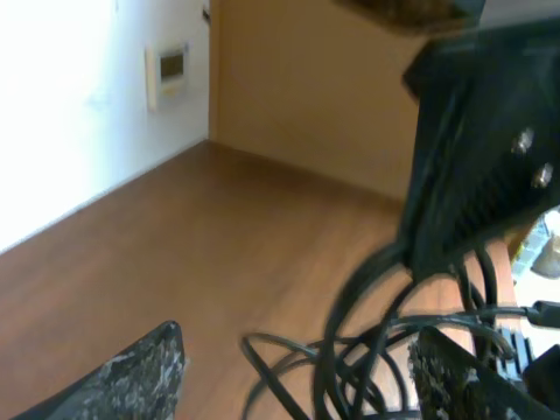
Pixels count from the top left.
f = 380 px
please estimate depth for point (x=208, y=29)
Options: 62 cm | 42 cm | 28 cm | 92 cm
92 cm

which is deeper point (x=48, y=313) or point (x=461, y=93)
Options: point (x=48, y=313) | point (x=461, y=93)
point (x=48, y=313)

quick check: point (x=106, y=324) or point (x=362, y=76) closer to cam?
Options: point (x=362, y=76) | point (x=106, y=324)
point (x=106, y=324)

At what distance from the camera does point (x=522, y=76) appear?
Options: 12 cm | 3 cm | 6 cm | 1 cm
12 cm

At what distance from the camera does point (x=95, y=67) appear?
Options: 66 cm | 134 cm
66 cm

